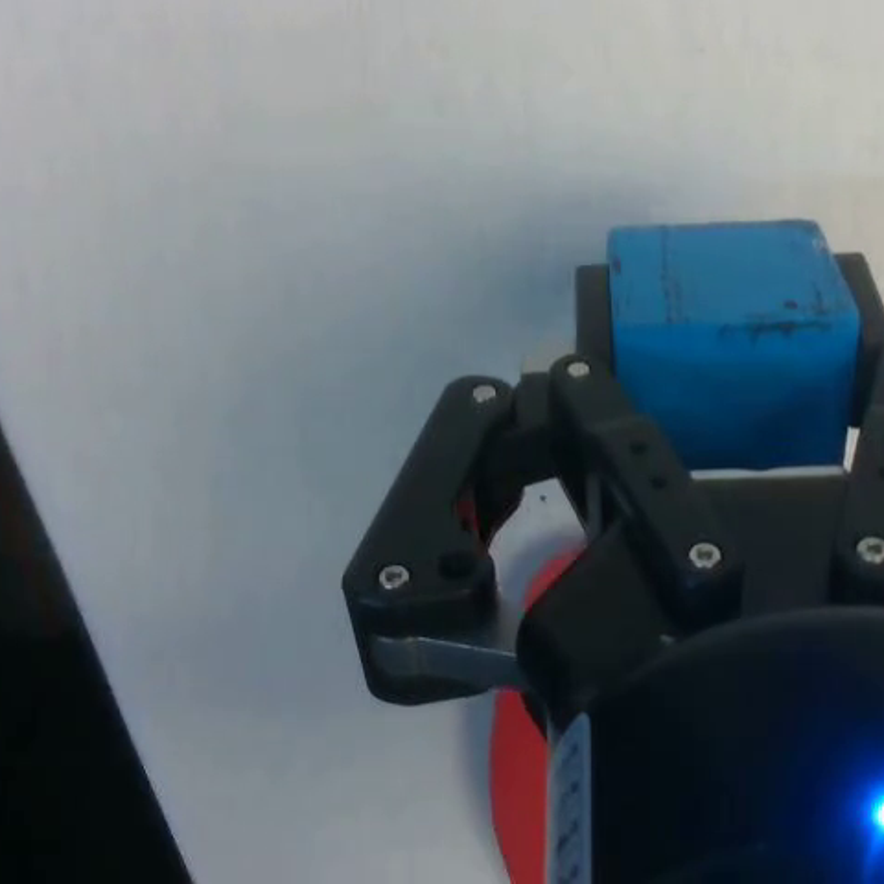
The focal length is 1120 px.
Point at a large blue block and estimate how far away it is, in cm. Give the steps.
Location: (698, 367)
Edge pixels: (615, 351), (857, 341)
Apparent size = sqrt((857 - 615)^2 + (351 - 341)^2) = 242 px
Actual size: about 4.1 cm
Distance from the camera = focal length * actual size / apparent size = 1120 * 4.1 / 242 = 19.0 cm
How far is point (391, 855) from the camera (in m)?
0.501
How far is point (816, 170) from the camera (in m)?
0.320
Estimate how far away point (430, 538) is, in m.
0.160
